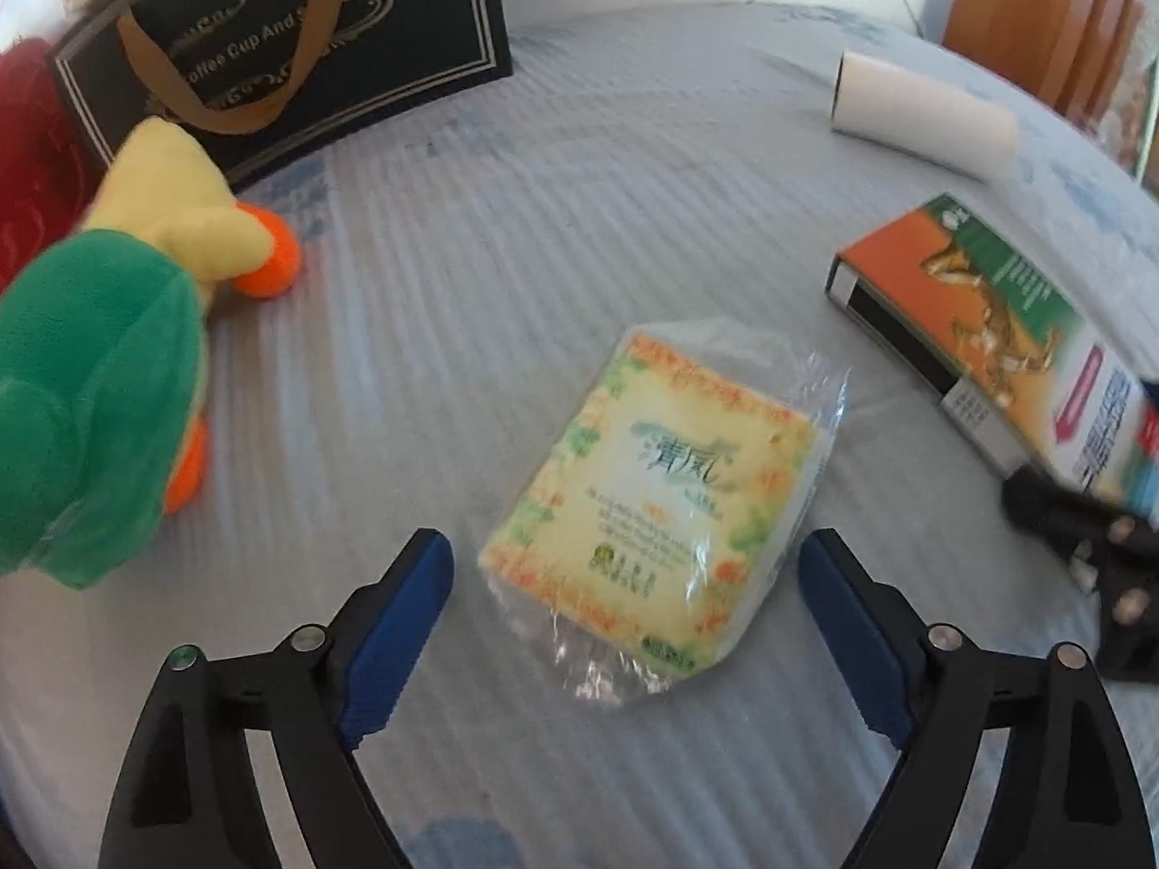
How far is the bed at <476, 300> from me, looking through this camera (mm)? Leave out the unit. 159
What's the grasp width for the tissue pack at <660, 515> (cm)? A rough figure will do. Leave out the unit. 6
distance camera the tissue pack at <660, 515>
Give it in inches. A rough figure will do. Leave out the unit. 4
